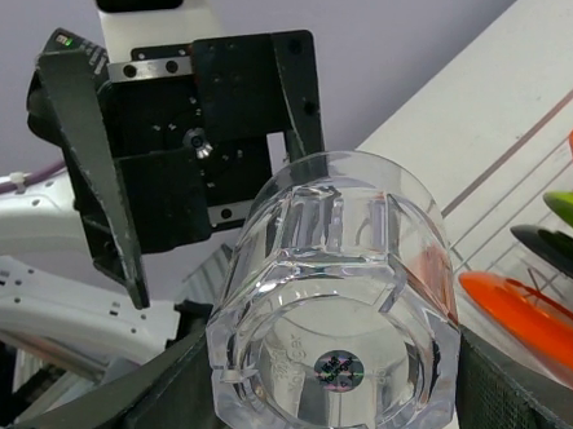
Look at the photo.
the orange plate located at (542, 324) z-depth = 13.2 in.
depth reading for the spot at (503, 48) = 29.1 in.
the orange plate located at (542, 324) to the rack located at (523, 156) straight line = 12.4 in.
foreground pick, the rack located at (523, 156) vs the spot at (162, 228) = The spot at (162, 228).
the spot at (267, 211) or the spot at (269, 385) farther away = The spot at (267, 211).
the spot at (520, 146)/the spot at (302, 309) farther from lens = The spot at (520, 146).
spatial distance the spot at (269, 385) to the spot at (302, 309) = 0.9 in.
